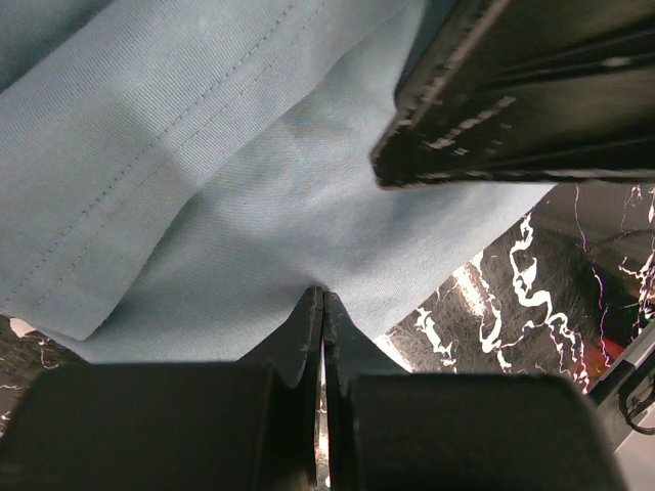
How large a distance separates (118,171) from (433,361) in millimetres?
203

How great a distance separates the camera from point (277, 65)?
0.114 metres

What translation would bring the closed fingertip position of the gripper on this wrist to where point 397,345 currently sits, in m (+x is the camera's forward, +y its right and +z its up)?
(0.073, 0.040, -0.034)

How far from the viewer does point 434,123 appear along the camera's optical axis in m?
0.094

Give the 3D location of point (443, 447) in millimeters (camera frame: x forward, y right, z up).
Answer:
(30, 9, -15)

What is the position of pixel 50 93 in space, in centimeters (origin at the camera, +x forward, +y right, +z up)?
(9.5, -6.7, 3.7)

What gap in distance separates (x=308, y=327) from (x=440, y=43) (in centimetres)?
10.3

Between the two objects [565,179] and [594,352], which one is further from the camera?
[594,352]

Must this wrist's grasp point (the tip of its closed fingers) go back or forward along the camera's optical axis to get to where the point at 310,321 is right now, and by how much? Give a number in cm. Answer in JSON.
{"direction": "back", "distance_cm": 4.2}

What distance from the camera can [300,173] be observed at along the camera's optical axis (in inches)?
5.47

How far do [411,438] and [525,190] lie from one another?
16.3 centimetres

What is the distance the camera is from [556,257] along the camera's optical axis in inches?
10.51

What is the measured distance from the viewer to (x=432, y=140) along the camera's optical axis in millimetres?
97

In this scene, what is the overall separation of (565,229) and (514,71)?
21.7 centimetres

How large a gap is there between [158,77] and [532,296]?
26.0 cm

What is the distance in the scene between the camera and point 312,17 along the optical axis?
112 millimetres

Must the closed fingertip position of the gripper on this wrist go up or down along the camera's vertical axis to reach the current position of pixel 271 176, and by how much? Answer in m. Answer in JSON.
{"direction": "up", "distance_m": 0.044}

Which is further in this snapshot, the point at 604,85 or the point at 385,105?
the point at 385,105

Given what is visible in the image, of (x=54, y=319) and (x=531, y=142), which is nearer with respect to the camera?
(x=531, y=142)

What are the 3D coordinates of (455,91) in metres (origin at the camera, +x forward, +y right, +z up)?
(0.088, 0.028, 0.035)

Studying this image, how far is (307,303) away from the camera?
0.411ft

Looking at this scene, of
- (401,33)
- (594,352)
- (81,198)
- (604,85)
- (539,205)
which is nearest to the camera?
(604,85)

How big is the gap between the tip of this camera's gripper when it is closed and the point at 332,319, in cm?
4.0

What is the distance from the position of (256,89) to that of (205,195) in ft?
0.123

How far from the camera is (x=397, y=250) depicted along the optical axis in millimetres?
157

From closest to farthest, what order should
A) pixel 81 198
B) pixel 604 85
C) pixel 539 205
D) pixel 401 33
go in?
pixel 604 85, pixel 81 198, pixel 401 33, pixel 539 205

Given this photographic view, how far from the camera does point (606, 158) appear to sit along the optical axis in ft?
0.266
